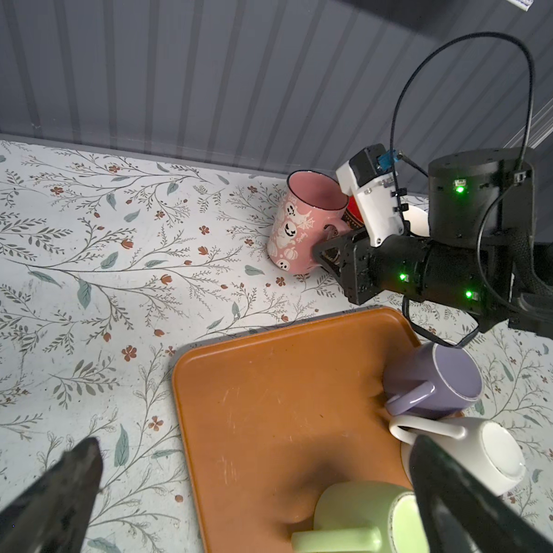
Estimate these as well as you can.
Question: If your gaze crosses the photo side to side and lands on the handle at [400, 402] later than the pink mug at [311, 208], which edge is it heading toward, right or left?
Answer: right

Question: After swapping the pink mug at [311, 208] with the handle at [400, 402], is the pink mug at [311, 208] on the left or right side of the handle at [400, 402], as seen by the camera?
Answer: right

